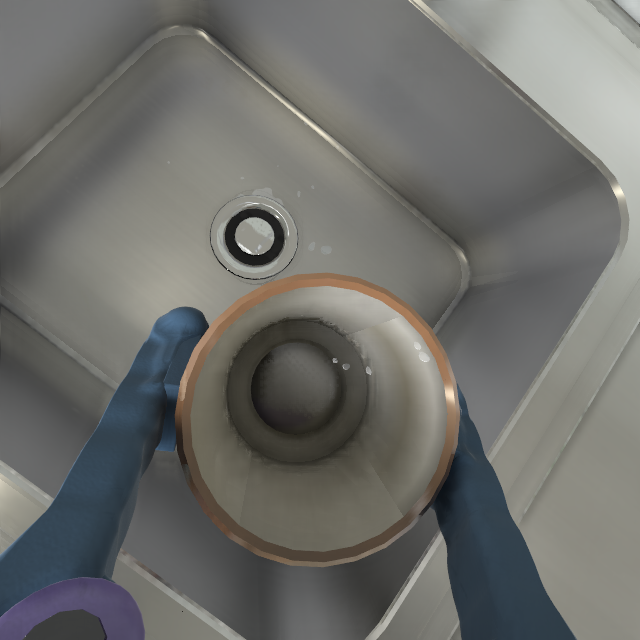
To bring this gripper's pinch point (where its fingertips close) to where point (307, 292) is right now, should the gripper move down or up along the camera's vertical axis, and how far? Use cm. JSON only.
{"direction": "up", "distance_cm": 2.8}

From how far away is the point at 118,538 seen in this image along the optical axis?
66mm

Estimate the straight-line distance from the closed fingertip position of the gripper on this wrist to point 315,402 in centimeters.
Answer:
3.9

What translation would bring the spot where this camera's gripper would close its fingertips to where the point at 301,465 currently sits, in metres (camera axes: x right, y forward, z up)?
(-0.004, 0.017, -0.038)

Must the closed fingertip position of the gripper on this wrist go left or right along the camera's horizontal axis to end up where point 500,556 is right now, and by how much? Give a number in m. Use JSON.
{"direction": "right", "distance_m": 0.040}

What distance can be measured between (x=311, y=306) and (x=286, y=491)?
0.203 feet

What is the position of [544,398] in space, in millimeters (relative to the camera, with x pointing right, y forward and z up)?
(142, 237, -50)

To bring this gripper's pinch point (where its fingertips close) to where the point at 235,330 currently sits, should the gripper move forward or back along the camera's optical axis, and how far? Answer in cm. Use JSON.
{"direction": "back", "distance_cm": 3.0}

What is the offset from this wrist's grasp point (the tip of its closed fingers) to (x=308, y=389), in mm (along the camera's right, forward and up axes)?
(-2, 35, -11)

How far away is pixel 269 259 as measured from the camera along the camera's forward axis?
1.288ft

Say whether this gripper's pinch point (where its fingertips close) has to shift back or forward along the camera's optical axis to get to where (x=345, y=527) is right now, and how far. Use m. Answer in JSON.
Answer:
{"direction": "back", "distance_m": 0.034}

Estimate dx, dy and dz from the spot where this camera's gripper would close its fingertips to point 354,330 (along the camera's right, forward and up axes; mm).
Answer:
(17, 7, 16)

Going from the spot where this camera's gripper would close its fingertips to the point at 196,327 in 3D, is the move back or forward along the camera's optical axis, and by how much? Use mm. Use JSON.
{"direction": "back", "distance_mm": 18}

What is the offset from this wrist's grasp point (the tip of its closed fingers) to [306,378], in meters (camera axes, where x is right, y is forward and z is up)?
(-0.003, 0.035, -0.006)

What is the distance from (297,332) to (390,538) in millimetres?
91

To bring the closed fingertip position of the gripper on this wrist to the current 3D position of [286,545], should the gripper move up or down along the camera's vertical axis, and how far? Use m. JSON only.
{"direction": "down", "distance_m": 0.034}

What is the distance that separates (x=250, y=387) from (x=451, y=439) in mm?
94

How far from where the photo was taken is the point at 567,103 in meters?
0.262

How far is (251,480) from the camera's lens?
11.8 centimetres

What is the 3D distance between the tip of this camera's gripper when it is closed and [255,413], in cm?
4.3
